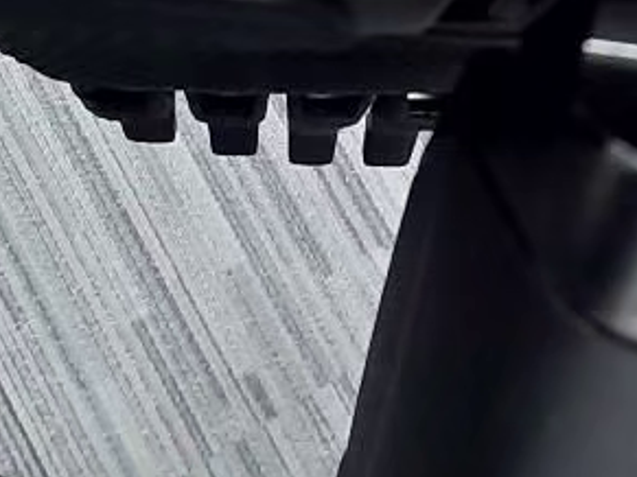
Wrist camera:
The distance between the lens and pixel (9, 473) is 52.1 cm.
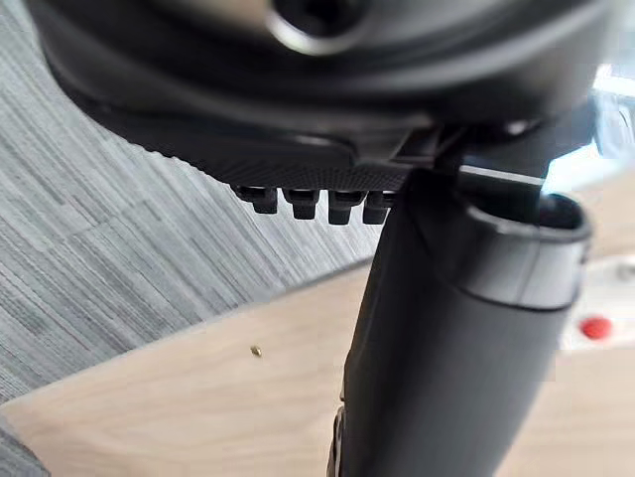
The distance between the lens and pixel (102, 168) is 78.6 cm.
